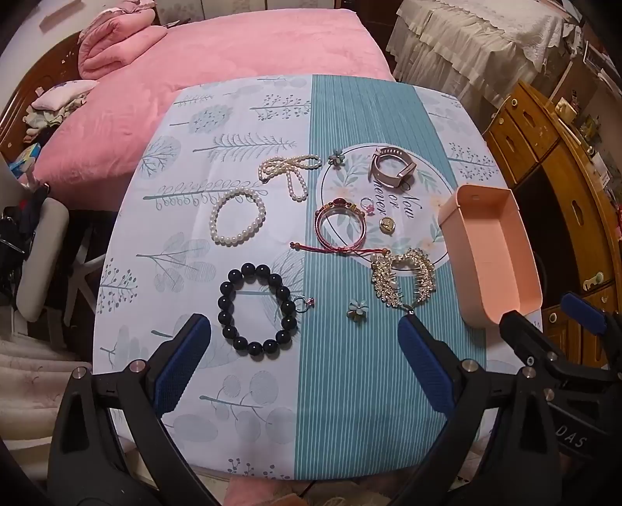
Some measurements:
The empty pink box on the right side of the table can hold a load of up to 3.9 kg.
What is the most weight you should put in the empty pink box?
3.9 kg
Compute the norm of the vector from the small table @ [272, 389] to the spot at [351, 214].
211 mm
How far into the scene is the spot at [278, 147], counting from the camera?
319 mm
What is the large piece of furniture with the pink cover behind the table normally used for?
Sleeping on
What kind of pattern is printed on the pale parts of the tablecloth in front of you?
It has a pattern of leaves and plant sprigs.
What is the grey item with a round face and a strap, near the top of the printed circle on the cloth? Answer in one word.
Watch
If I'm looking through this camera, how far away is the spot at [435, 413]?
187 mm
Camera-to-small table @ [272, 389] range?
203 mm
